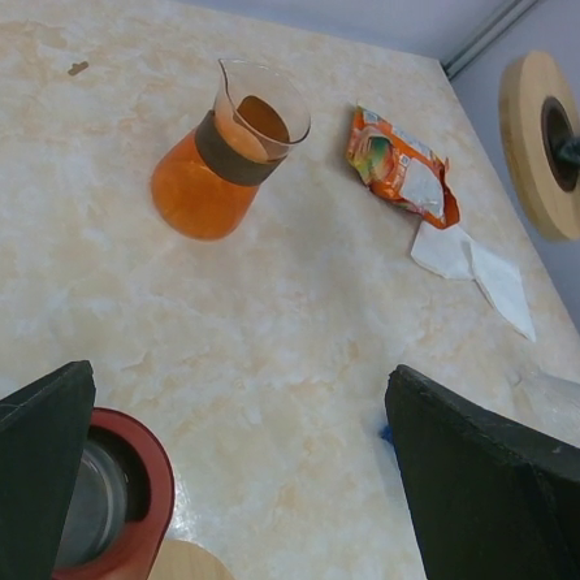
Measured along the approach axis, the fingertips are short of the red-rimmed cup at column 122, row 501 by 18 millimeters.
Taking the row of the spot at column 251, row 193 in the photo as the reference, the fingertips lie below it.
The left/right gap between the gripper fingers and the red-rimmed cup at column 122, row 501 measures 61 millimeters left.
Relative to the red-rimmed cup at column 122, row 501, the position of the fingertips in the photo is higher.
